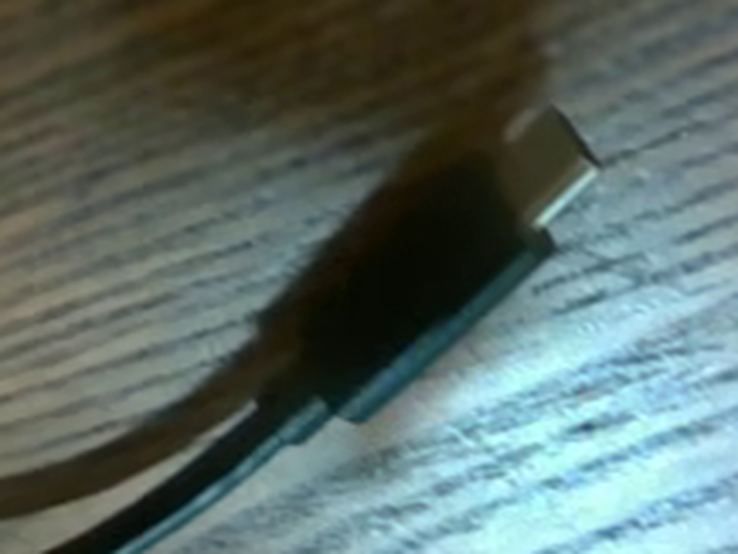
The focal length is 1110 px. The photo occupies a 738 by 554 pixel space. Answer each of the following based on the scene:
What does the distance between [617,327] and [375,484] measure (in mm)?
28

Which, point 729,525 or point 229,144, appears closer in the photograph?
point 229,144

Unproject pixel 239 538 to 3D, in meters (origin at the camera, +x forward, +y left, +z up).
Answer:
(0.118, 0.014, -0.028)

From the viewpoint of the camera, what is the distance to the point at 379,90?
0.305 ft

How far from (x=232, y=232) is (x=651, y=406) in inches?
1.67

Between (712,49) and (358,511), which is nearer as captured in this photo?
(712,49)

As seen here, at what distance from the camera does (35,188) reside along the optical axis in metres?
0.096

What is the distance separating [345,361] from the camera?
0.336 ft

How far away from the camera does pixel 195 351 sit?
0.105m

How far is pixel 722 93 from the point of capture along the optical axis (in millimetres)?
95

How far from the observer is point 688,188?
0.099 m

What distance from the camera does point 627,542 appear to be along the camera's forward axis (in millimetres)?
119

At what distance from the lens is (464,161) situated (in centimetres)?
9.7

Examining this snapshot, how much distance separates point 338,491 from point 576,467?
0.023 meters

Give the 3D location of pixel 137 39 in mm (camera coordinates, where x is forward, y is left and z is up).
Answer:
(90, 19, 20)
